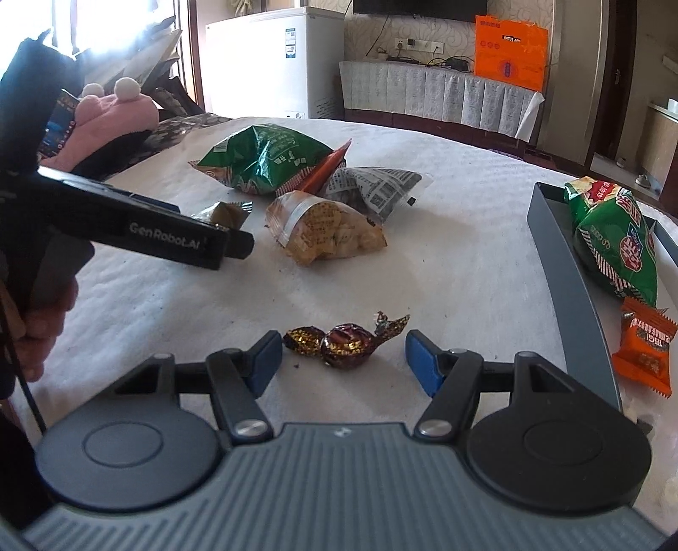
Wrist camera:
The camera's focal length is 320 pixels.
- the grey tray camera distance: 0.18 m
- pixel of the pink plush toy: [114, 113]
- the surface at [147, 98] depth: 0.48 m
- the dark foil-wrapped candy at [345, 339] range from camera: 0.16 m
